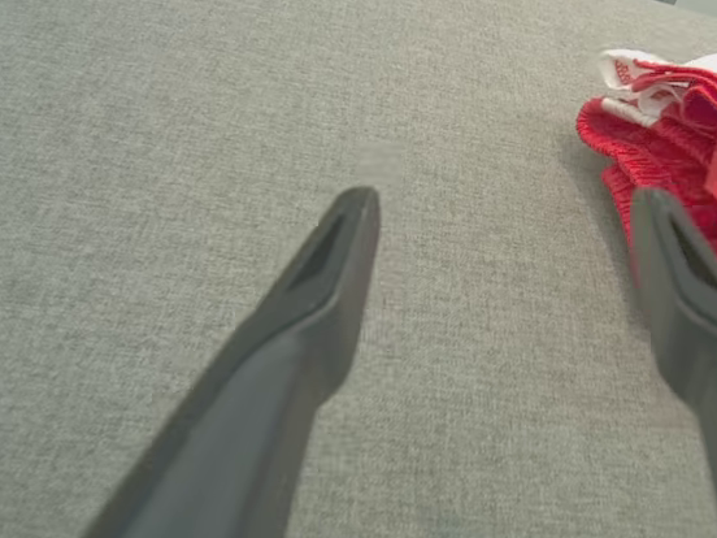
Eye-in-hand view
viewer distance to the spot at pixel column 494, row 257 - 21.4 cm
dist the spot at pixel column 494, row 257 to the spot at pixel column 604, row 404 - 5.9 cm
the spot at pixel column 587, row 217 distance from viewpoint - 23.1 cm
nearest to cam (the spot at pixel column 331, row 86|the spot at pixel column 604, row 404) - the spot at pixel column 604, row 404
